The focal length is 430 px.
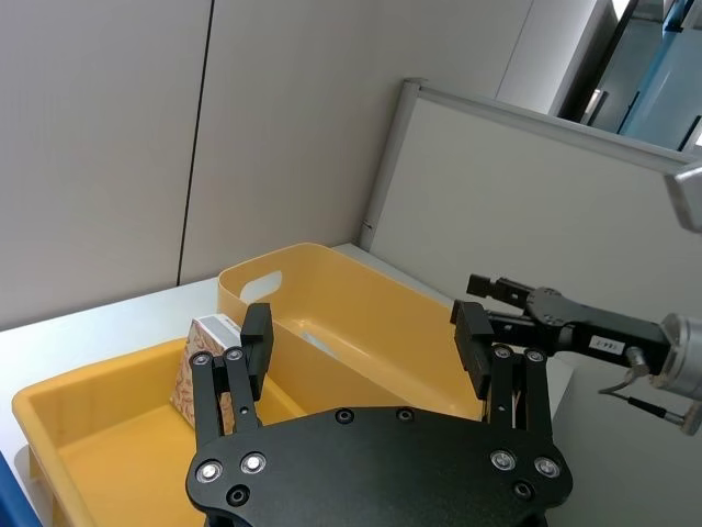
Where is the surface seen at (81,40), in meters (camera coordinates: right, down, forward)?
(-0.244, -0.207, 0.388)

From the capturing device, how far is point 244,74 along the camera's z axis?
0.537 meters

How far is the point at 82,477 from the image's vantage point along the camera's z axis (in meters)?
0.339

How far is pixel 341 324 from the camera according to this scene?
613 mm

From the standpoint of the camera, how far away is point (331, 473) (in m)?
0.100

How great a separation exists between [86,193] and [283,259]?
0.229m

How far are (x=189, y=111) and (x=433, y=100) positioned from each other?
18.25 inches

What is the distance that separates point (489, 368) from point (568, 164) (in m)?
0.640

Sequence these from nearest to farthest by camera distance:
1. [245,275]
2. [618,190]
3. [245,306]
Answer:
1. [245,306]
2. [245,275]
3. [618,190]

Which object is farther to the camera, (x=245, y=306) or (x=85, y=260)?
(x=85, y=260)

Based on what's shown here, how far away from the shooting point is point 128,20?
1.341ft

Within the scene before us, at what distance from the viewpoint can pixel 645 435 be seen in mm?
685

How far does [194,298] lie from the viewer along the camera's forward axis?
61.0 cm

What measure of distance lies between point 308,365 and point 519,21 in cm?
107.7

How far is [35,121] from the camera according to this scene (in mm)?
392

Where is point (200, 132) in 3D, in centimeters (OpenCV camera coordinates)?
(-18.7, -16.8, 53.2)

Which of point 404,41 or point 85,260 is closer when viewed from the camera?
point 85,260
